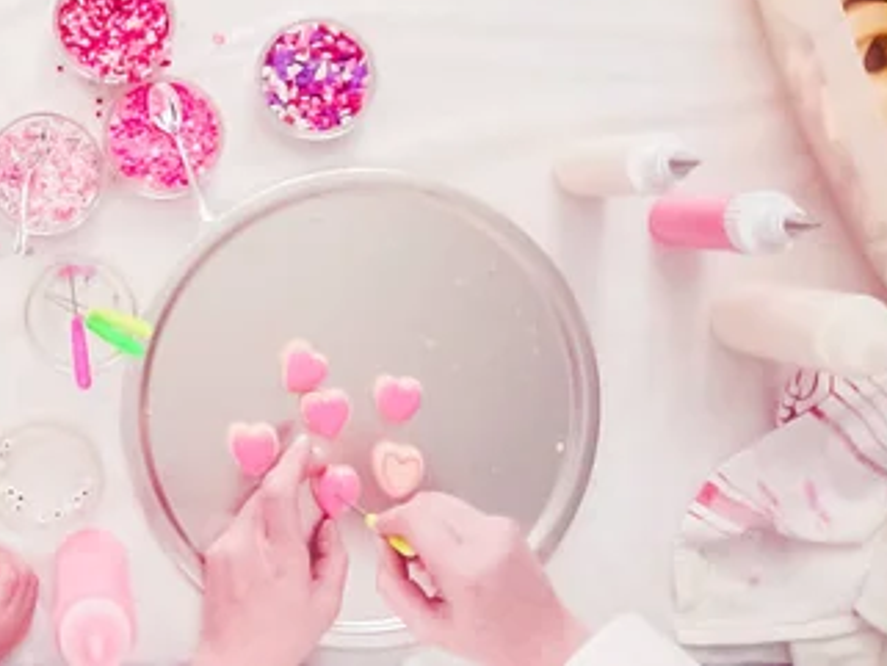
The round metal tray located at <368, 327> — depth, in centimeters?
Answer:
161.2 cm
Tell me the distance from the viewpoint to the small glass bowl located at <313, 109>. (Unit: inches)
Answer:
63.6 in
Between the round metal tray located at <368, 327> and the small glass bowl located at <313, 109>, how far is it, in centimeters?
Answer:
15.0 cm
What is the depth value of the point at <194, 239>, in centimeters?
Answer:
161.3 cm
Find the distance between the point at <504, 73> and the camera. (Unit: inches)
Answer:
64.6 in
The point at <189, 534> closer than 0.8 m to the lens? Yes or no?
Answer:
no
